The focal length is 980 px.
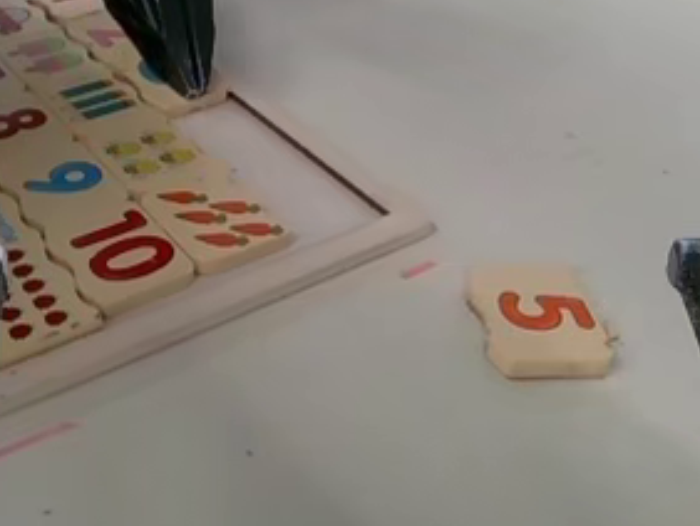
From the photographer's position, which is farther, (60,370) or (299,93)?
(299,93)

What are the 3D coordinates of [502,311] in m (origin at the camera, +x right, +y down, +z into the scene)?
(0.035, 0.011, 0.234)

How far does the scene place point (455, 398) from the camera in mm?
217

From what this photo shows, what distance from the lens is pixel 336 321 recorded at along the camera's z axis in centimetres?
23.3

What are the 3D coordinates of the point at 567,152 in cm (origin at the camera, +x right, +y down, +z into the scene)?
(6.5, -3.3, 30.0)

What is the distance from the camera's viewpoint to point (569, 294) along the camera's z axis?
24.1 cm

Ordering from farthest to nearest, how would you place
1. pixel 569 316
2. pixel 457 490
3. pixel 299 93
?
pixel 299 93
pixel 569 316
pixel 457 490

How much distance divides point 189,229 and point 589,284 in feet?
0.333

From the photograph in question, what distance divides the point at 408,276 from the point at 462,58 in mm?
125

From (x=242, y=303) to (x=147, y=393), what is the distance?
3.4 centimetres

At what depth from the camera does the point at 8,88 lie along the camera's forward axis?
30.0cm

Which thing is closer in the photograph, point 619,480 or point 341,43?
point 619,480

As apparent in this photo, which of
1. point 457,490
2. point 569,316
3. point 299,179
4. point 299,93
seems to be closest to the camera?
point 457,490

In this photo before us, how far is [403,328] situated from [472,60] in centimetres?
14.3

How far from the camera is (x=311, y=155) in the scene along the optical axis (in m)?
0.287

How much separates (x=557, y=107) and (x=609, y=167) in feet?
0.117

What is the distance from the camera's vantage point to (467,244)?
0.260 m

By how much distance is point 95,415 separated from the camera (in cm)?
20.2

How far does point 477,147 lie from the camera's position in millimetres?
299

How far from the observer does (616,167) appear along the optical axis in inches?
11.61

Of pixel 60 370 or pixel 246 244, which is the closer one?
pixel 60 370

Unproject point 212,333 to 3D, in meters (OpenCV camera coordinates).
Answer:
(-0.032, 0.016, 0.225)

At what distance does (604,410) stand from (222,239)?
0.098 meters
